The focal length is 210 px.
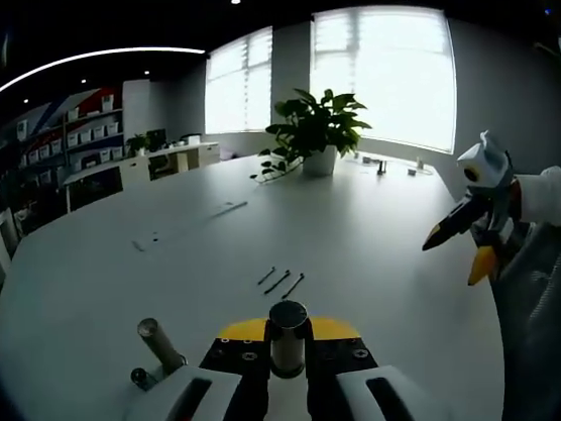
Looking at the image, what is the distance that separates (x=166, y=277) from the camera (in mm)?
270

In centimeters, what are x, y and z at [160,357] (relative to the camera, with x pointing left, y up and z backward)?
(10.2, -12.1, -12.7)

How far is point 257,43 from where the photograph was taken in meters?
2.637

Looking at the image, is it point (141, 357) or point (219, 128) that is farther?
point (219, 128)

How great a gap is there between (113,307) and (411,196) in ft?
2.675

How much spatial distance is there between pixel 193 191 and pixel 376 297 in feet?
2.027

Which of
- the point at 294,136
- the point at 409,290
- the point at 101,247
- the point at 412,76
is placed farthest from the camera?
the point at 412,76

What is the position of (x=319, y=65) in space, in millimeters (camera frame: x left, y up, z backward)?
(-473, 1837, -2208)

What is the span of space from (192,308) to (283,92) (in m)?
2.950

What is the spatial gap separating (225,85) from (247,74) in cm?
57.4

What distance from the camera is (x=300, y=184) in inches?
28.49

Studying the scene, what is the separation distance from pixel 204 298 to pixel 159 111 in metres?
5.744

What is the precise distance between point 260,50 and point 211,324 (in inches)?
141.64

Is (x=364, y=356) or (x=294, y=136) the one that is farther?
(x=294, y=136)

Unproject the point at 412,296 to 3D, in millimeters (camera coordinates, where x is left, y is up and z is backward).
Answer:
(-174, -110, -227)

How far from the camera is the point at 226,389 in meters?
0.046

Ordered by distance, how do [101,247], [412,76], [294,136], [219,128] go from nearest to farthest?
[101,247], [294,136], [412,76], [219,128]

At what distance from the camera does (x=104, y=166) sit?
80.28 inches

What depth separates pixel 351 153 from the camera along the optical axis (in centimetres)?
158.1

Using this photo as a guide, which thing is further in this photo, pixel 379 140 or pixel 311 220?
pixel 379 140

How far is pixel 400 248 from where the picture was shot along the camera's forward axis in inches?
13.25

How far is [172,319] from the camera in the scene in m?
0.200

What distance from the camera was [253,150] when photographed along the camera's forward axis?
3.326 m
